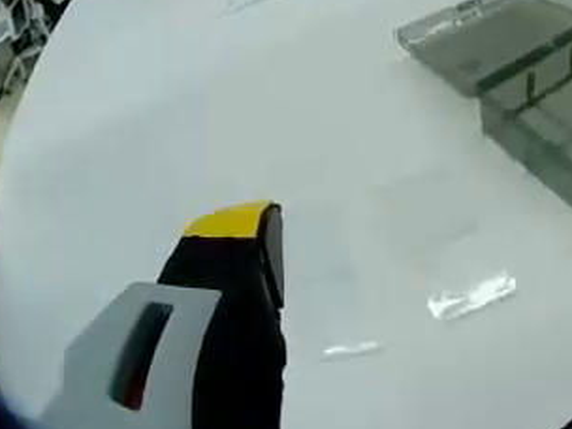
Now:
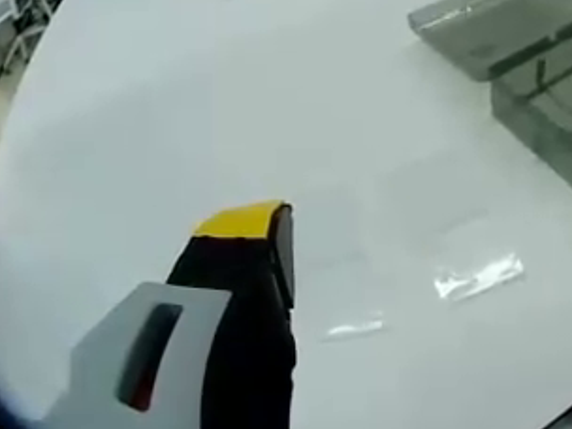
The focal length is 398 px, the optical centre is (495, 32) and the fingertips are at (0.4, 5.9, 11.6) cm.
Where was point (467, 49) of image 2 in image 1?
[456, 64]
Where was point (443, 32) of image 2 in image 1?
[431, 47]
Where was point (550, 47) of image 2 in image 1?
[540, 59]
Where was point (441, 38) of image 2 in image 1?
[429, 53]
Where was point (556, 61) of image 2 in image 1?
[546, 73]
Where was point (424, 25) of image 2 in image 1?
[412, 40]
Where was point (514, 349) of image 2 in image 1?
[508, 366]
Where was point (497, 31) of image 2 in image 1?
[486, 44]
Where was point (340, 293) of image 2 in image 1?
[333, 311]
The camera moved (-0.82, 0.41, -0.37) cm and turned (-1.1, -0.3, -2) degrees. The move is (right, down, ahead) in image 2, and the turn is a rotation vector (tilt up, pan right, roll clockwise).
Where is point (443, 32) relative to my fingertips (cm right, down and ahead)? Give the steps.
Same point in image 1: (431, 47)
Lens distortion: small
With the camera's turn undone = (431, 47) rotated by (1.1, 0.3, 2) degrees = (433, 37)
Parallax in x = 433 - 443 = -10 px
Pixels from centre = 433 - 495 = -62 px
Depth = (focal length * move right - pixels from centre * move ahead) / parallax = (398 * (-0.82) - (-62) * (-0.37)) / (-10) = (-326.36 - 22.94) / (-10) = -349.3 / (-10) = 34.9 cm
Right of the camera = (x - centre x) * depth / focal length = (443 - 495) * 34.9 / 398 = -4.6 cm
Down from the camera = (y - centre y) * depth / focal length = (32 - 32) * 34.9 / 398 = 0.0 cm
From the fingertips = (right, down, depth) - fingertips = (-4.6, 0.0, 34.9) - (0.4, 5.9, 11.6) = (-5.0, -5.9, 23.3) cm
Between the fingers? no
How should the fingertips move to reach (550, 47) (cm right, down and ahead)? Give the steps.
Same point in image 1: (540, 59)
Lens distortion: small
With the camera's turn undone = (540, 59) rotated by (1.1, 0.3, 2) degrees = (541, 53)
Parallax in x = 541 - 550 = -9 px, too small to triangulate
Estimated depth: about 31.8 cm
Right of the camera = (x - centre x) * depth / focal length = (550 - 495) * 31.8 / 398 = 4.4 cm
Down from the camera = (y - centre y) * depth / focal length = (47 - 32) * 31.8 / 398 = 1.2 cm
From the fingertips = (right, down, depth) - fingertips = (4.4, 1.2, 31.8) - (0.4, 5.9, 11.6) = (4.0, -4.7, 20.2) cm
Between the fingers? no
